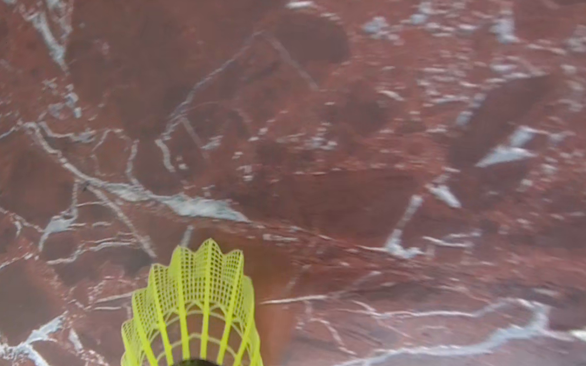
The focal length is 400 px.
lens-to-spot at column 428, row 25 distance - 6 inches
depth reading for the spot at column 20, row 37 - 6 inches
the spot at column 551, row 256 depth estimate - 6 inches
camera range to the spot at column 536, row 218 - 6 inches
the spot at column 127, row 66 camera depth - 6 inches
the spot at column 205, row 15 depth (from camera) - 6 inches
